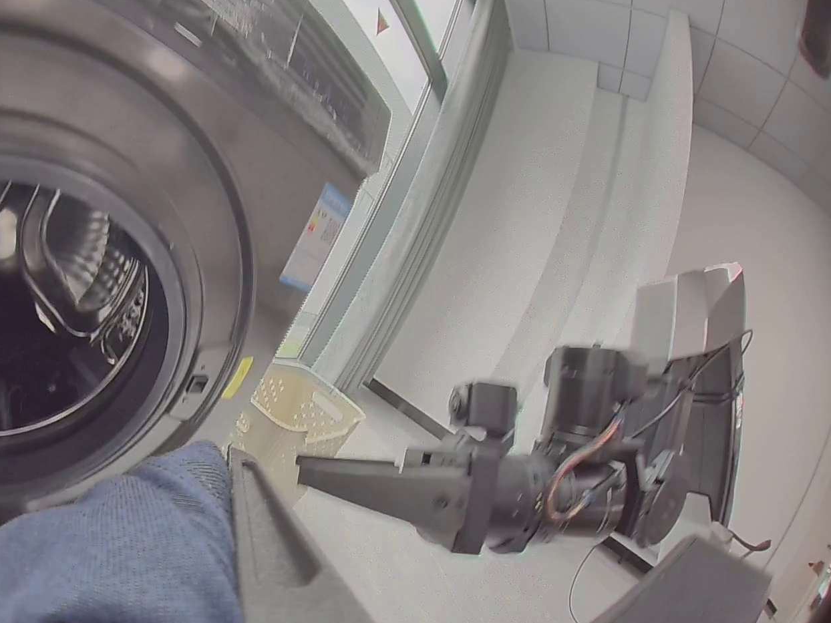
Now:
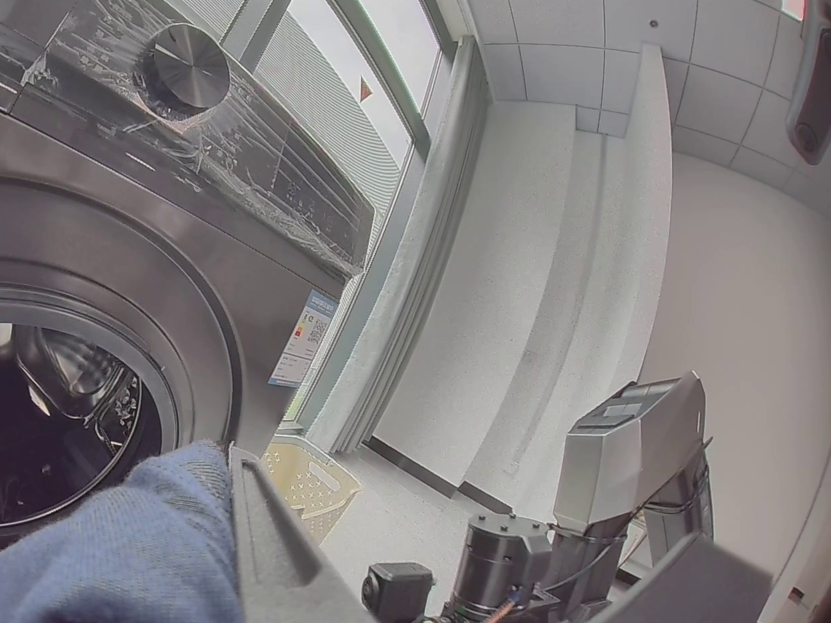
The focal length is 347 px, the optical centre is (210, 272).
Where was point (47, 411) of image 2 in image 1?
[53, 328]
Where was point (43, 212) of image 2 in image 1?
[52, 63]
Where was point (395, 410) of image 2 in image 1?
[396, 354]
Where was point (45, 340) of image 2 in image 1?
[51, 253]
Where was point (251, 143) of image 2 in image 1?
[267, 12]
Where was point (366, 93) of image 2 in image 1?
[382, 26]
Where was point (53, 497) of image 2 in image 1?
[57, 406]
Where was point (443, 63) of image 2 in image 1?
[464, 4]
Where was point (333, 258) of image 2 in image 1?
[349, 150]
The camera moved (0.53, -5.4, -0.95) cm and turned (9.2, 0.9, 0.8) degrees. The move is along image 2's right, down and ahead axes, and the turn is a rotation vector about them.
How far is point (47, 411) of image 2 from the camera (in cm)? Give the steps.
In image 1: (53, 328)
Lens distortion: too large to triangulate
Estimated depth ≈ 54.0 cm
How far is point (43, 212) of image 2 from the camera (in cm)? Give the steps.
In image 1: (52, 63)
Lens distortion: too large to triangulate
Estimated depth ≈ 19.5 cm
